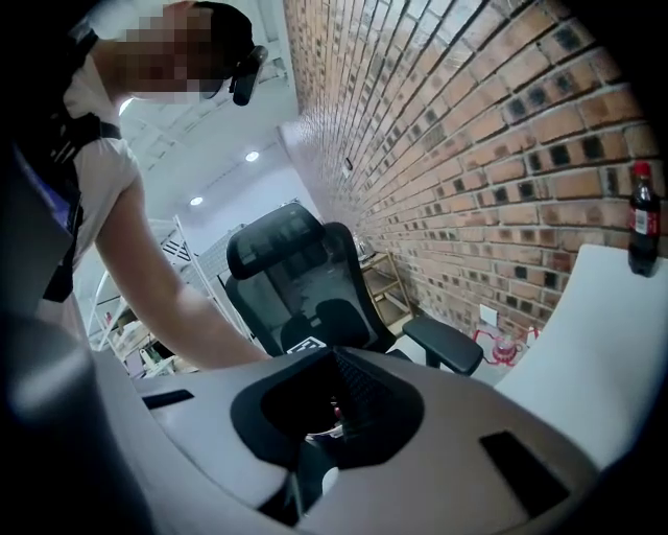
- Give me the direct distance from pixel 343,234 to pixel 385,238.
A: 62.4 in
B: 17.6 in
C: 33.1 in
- C
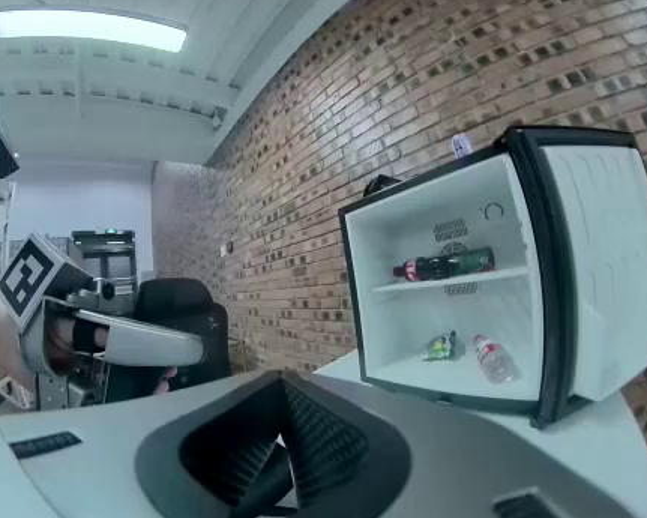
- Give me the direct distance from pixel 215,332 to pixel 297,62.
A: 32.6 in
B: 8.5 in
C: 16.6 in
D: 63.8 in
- D
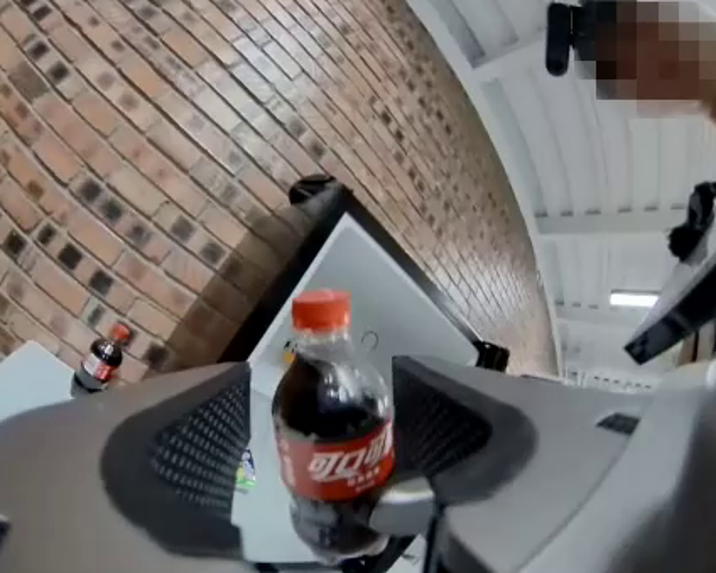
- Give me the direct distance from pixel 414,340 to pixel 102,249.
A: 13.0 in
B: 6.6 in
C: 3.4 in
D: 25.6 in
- D
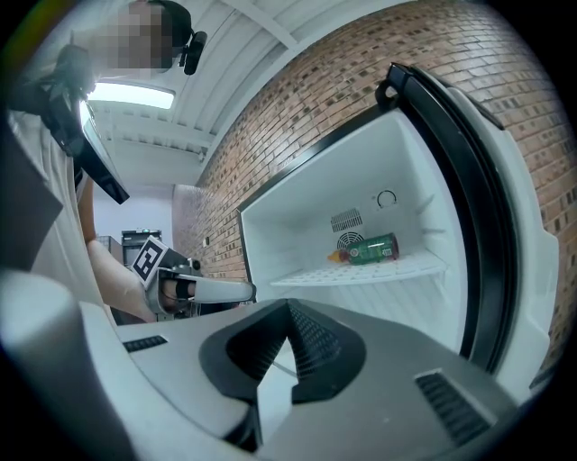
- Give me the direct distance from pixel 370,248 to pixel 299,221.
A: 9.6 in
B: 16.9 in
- A
